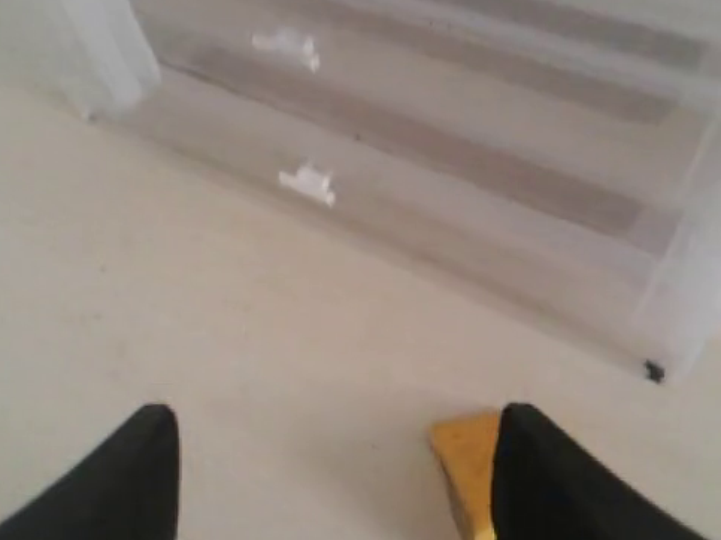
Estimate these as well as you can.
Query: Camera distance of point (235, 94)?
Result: 16.8 inches
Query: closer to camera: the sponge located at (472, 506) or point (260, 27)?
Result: The sponge located at (472, 506)
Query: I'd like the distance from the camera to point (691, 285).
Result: 11.9 inches
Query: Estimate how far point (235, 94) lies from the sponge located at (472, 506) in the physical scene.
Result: 10.8 inches
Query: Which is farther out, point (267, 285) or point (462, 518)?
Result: Point (267, 285)
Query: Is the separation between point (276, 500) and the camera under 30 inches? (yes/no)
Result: Yes
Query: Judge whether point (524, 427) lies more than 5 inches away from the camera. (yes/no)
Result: No
